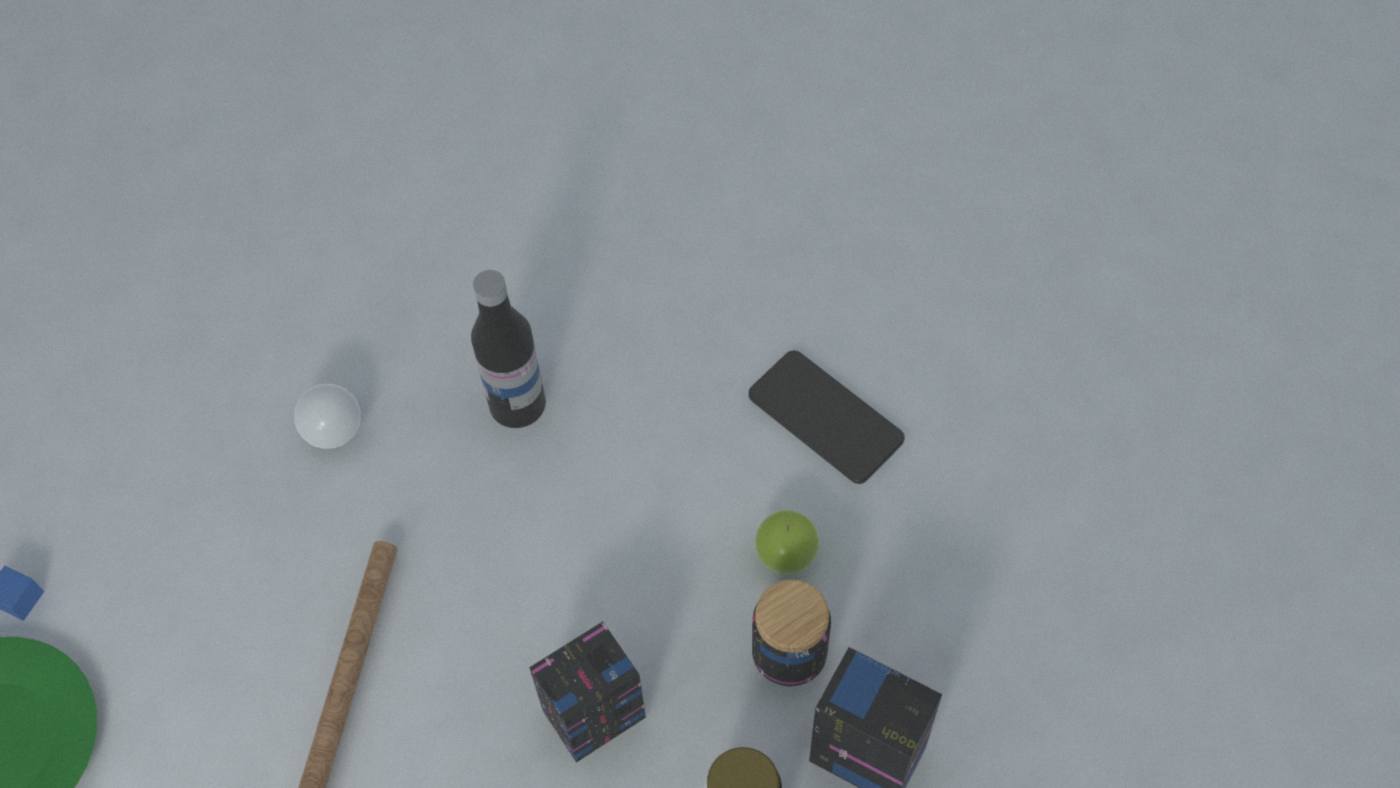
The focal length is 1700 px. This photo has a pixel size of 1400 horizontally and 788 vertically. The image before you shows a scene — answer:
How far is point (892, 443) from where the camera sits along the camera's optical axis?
174.7cm

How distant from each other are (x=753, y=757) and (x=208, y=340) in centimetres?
77.4

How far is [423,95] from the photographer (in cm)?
199.5

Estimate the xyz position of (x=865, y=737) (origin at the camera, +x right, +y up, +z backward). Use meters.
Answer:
(0.142, -0.294, -1.455)

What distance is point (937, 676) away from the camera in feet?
5.356

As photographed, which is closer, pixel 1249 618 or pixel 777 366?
pixel 1249 618

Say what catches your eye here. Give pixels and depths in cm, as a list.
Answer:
- bottle (506, 355): 165.1 cm
- jar (790, 632): 154.9 cm

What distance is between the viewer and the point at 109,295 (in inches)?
73.49

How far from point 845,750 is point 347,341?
27.84 inches

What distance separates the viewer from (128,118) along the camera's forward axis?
198.7cm

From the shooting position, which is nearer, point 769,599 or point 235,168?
point 769,599

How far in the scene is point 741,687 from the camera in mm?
1631

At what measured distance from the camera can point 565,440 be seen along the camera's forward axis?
1.766 meters

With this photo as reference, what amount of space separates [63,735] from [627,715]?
21.18 inches

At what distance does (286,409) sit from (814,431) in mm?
555

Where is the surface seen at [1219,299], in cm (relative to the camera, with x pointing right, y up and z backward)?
(56.0, 10.2, -183.4)

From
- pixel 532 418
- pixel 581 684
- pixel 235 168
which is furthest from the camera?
pixel 235 168

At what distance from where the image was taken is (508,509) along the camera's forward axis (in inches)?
68.07
